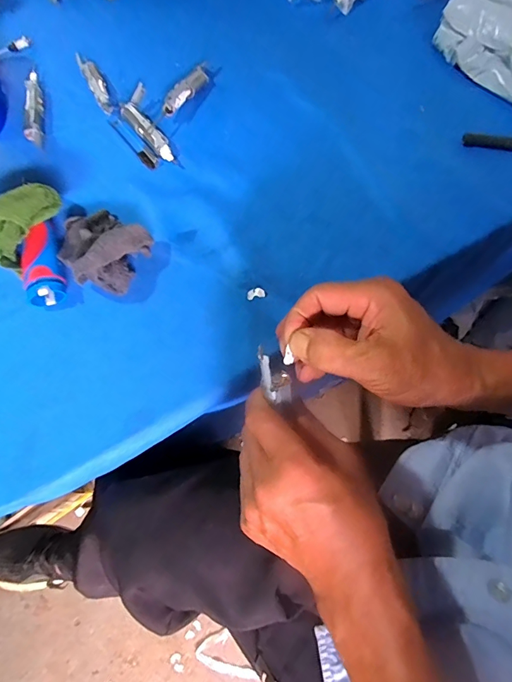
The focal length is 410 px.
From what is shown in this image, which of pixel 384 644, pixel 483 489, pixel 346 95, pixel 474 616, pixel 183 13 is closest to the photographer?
pixel 384 644

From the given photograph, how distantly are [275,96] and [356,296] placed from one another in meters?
0.358

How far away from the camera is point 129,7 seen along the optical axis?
583 millimetres

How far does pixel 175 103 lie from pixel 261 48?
0.536ft

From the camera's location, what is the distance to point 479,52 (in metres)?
0.499

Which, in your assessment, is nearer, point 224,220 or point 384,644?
point 384,644

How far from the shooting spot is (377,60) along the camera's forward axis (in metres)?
0.534

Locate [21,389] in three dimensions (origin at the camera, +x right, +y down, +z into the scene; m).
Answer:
(-0.211, 0.044, 0.368)

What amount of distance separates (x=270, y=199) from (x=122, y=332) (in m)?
0.214

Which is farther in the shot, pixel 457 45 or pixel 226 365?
pixel 457 45

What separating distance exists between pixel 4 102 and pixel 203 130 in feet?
0.805

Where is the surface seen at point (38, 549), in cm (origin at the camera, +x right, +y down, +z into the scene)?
(-36.0, 34.4, 67.4)

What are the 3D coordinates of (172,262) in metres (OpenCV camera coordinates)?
(-0.085, -0.081, 0.417)

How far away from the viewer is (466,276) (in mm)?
577

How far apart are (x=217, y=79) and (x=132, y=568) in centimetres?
55.3

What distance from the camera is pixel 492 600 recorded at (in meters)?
0.286

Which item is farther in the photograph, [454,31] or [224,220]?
[454,31]

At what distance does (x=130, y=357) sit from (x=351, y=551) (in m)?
0.251

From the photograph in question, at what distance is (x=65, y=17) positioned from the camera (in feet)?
1.875

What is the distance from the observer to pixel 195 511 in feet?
1.116

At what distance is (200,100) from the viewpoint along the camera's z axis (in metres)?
0.501

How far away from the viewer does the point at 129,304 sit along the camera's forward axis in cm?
40.1

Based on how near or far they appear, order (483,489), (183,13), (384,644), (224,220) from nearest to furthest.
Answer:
(384,644)
(483,489)
(224,220)
(183,13)
